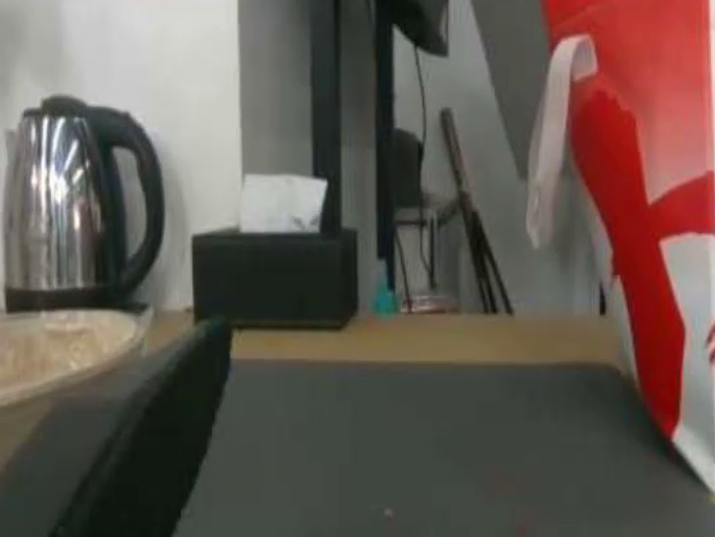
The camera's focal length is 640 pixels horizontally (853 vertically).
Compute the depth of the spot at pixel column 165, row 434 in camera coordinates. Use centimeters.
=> 10.0 centimetres
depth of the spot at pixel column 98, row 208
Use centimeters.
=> 91.2 centimetres
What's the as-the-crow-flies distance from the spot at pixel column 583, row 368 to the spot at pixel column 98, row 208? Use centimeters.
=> 65.8 centimetres
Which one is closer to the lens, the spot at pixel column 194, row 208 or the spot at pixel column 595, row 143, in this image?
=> The spot at pixel column 595, row 143
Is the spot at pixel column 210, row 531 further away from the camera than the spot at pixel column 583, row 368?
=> Nope
